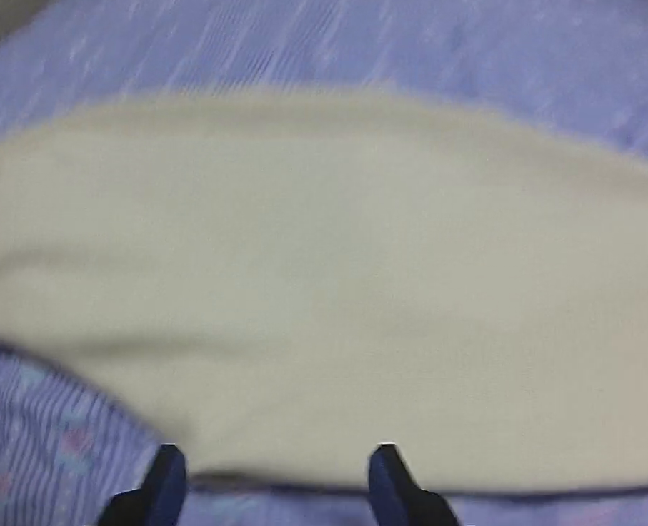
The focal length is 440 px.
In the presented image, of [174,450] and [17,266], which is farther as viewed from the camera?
[17,266]

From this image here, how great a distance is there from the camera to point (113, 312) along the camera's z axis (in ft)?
0.672

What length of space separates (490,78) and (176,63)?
0.279 m

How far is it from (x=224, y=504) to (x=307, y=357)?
0.248 feet

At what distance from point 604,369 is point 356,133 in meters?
0.198

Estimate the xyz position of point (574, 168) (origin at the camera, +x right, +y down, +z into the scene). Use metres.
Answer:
(0.171, -0.070, 0.263)

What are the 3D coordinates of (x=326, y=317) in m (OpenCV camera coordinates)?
(0.001, 0.025, 0.200)

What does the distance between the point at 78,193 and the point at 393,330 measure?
0.712 ft

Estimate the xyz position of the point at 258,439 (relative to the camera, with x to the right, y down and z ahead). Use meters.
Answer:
(-0.027, 0.072, 0.169)

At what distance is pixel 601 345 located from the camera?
0.188 meters

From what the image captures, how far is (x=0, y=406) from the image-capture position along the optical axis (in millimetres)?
195

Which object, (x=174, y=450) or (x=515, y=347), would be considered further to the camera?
(x=515, y=347)

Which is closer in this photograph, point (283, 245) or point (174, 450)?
point (174, 450)

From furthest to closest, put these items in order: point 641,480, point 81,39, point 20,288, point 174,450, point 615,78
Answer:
point 81,39, point 615,78, point 20,288, point 641,480, point 174,450

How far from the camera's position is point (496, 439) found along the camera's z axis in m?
0.163

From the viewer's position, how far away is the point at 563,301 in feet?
0.668

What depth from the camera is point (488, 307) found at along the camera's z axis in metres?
0.202

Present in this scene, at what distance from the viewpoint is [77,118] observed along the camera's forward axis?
0.309 meters

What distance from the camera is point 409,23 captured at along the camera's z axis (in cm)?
40.0

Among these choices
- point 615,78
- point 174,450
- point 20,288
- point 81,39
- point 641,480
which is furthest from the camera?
point 81,39

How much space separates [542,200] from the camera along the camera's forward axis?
0.244 meters

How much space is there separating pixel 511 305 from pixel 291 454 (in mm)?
125

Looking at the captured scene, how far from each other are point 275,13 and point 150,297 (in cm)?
36.8
